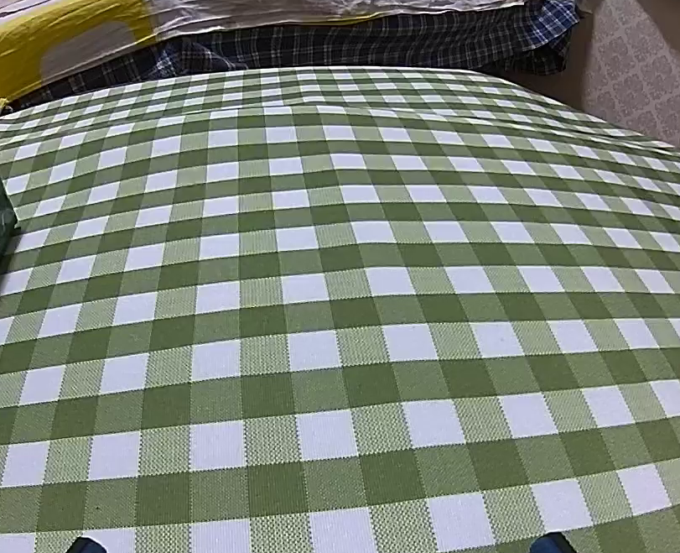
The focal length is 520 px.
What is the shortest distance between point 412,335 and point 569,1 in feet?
4.397

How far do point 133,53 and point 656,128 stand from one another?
1366 mm

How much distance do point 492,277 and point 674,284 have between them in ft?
0.291

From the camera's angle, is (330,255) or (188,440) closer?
(188,440)

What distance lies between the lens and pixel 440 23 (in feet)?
2.787

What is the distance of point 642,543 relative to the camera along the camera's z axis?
104 millimetres

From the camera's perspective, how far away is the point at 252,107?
279 millimetres

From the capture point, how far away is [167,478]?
11.7 centimetres

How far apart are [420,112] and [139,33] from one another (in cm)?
35.1

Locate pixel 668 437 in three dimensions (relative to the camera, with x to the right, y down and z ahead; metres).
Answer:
(0.102, 0.043, 0.129)

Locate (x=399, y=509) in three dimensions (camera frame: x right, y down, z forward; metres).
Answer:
(0.015, 0.055, 0.112)

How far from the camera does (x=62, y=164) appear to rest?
24.5cm

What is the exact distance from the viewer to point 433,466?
0.400 feet

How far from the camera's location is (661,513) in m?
0.110

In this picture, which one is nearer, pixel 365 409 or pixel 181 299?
pixel 365 409

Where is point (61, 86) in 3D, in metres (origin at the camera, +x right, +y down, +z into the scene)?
(-0.277, -0.214, 0.454)

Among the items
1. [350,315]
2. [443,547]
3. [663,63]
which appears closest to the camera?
[443,547]

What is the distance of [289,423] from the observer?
13.1 centimetres

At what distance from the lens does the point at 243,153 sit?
0.806 feet

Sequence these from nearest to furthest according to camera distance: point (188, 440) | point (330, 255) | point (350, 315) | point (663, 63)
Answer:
point (188, 440) → point (350, 315) → point (330, 255) → point (663, 63)

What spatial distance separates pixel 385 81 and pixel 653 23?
4.002 ft

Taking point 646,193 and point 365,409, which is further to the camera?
point 646,193

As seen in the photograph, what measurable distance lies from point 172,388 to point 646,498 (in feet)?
0.456
